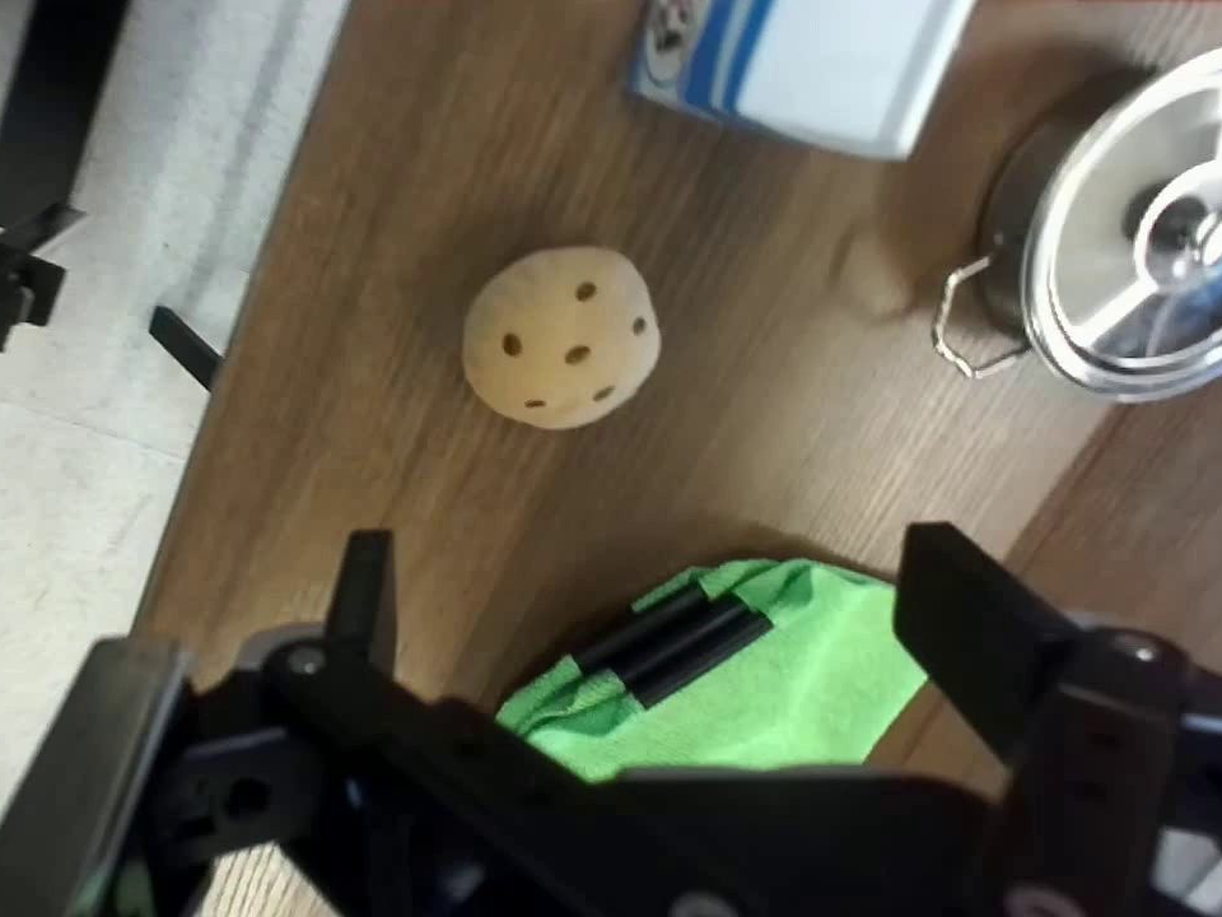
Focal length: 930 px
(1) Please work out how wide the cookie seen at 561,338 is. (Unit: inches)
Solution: 2.3 in
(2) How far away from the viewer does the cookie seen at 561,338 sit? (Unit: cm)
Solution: 25.4 cm
